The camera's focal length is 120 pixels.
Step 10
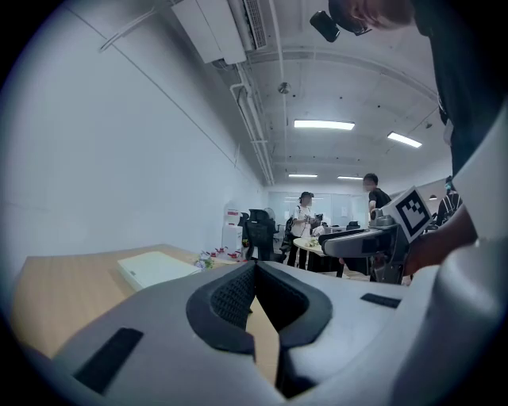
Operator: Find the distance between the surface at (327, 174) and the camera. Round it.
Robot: 4.8 m.
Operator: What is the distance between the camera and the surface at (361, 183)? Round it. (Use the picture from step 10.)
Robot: 4.4 m.
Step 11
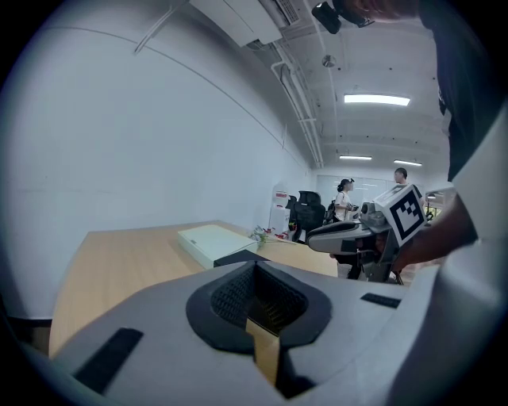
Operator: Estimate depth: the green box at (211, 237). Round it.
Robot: 0.5 m.
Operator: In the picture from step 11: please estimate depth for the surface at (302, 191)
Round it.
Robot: 1.5 m.
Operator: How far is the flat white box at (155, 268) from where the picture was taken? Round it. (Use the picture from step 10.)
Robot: 0.4 m.
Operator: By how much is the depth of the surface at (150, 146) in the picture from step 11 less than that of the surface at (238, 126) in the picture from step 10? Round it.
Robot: 2.0 m.
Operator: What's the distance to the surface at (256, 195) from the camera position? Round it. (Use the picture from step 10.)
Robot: 4.4 m.
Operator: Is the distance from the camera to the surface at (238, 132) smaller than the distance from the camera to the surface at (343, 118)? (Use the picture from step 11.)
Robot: Yes.
